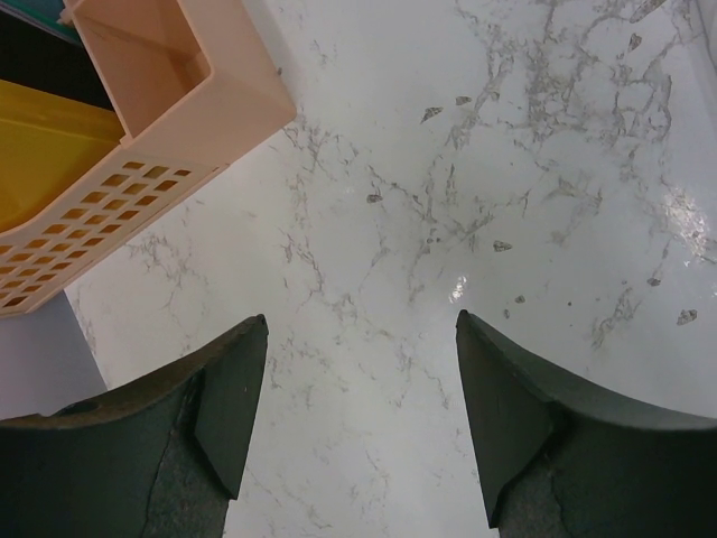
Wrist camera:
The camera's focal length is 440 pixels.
Q: Distance the end effector must still advance to come level with the peach basket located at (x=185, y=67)? Roughly is fine.
A: roughly 9 inches
Q: How far do I shift left or right to line up with the peach basket? Roughly is fine.
A: left: 5 inches
